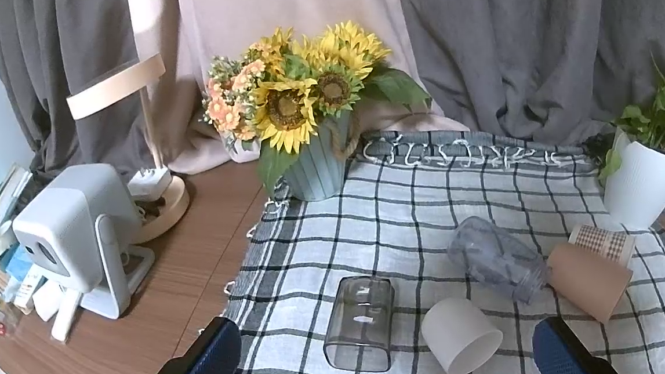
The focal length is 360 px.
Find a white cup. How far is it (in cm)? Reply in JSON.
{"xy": [459, 336], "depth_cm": 31.5}
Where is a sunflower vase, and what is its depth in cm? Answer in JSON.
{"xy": [310, 167], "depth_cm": 52.9}
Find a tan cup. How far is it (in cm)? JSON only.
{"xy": [591, 279], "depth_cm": 36.1}
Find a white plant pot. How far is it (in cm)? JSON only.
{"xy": [642, 184], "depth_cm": 44.5}
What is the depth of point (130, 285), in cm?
42.4
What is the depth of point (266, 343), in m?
0.375
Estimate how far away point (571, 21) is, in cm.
42.8
